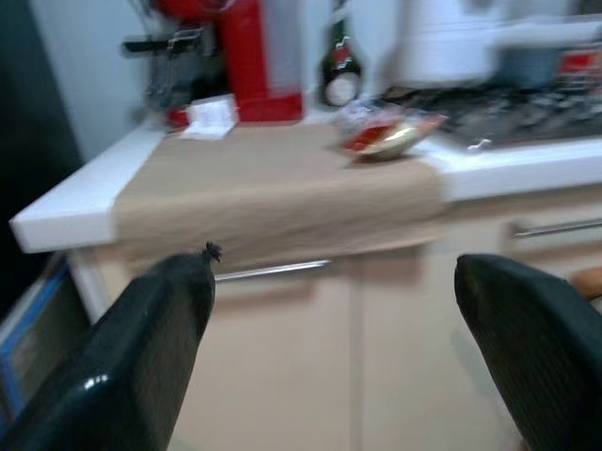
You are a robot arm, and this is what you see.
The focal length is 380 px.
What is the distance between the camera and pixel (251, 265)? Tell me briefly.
Looks like 415 millimetres.
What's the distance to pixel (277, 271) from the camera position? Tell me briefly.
Pixel (277, 271) sits about 420 millimetres away.
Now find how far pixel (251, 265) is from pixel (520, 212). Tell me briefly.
Estimated: 326 millimetres.
